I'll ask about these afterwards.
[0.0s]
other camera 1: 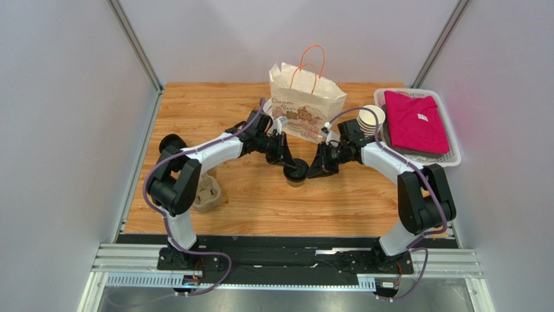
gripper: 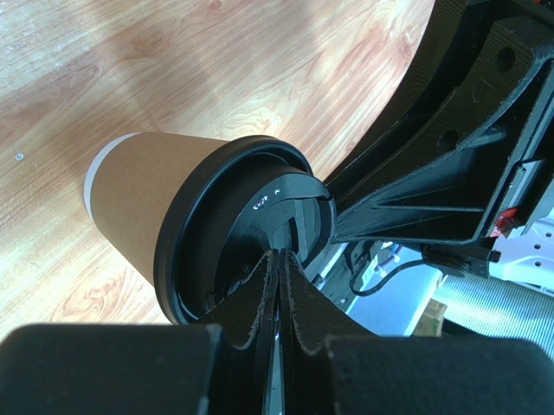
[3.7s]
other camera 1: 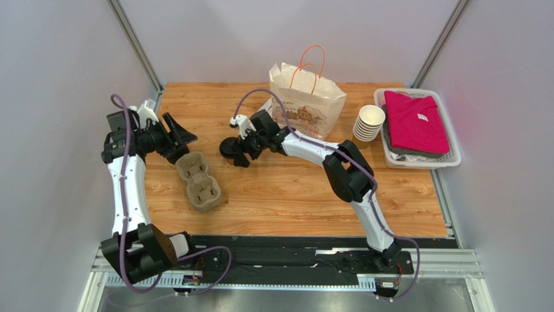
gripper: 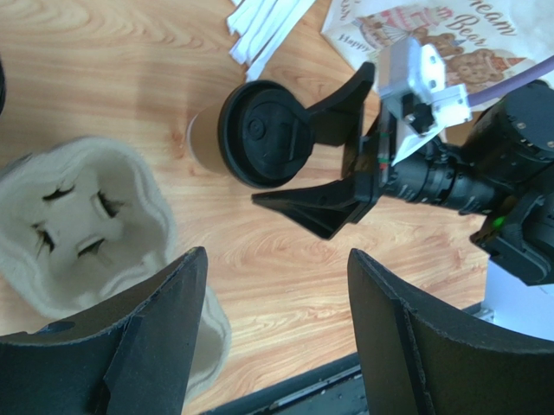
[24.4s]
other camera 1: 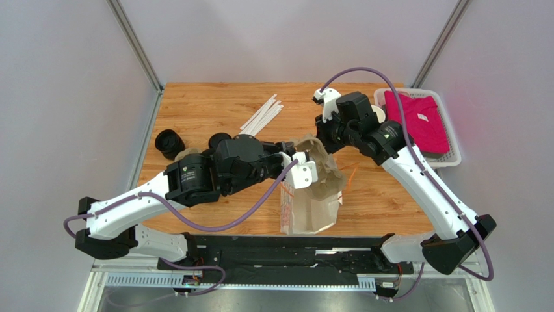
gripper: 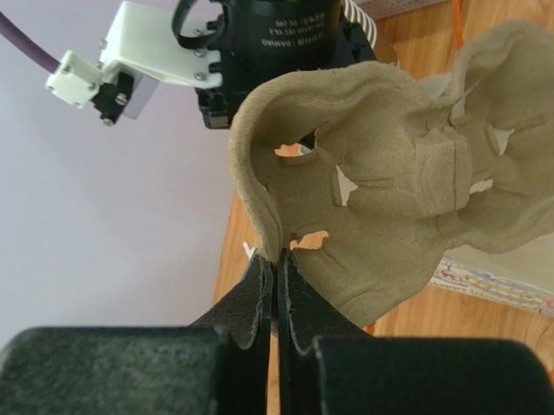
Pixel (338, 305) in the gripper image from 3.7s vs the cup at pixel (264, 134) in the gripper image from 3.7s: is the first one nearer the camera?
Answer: no
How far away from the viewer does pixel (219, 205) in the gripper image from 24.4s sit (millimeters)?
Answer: 837 millimetres
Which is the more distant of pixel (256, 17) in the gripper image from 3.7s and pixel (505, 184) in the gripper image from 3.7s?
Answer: pixel (256, 17) in the gripper image from 3.7s
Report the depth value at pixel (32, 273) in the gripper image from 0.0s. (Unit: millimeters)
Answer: 181 millimetres
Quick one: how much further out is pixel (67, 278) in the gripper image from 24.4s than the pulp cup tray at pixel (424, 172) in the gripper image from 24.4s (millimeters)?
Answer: 501 millimetres
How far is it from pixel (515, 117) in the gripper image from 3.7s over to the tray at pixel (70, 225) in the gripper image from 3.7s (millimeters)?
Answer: 319 millimetres
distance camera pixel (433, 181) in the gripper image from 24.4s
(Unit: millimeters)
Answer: 148 millimetres
